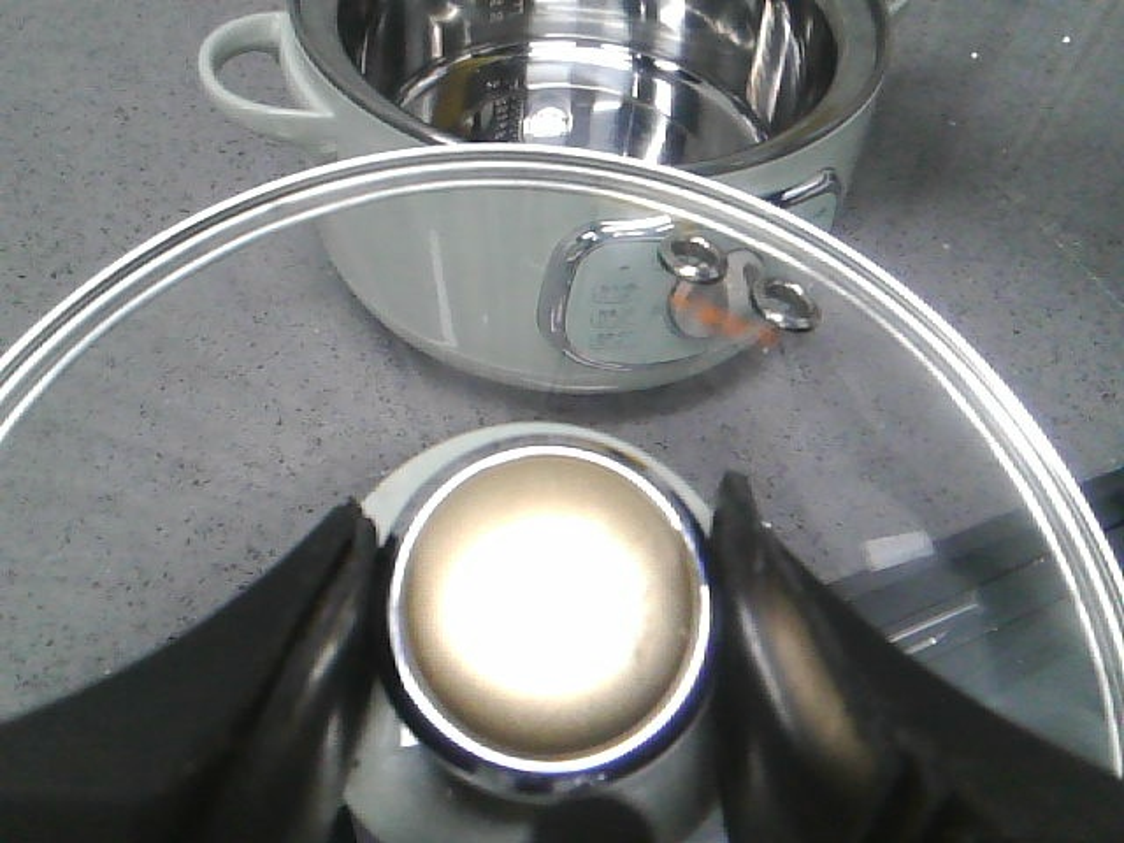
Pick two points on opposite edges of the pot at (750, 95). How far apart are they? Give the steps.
True span ≈ 23.1 cm
Edge pixels: (225, 113), (870, 113)
Span in pixels = 870 - 225 = 645 px
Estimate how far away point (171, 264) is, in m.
0.158
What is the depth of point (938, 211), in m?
0.484
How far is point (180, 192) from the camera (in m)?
0.454
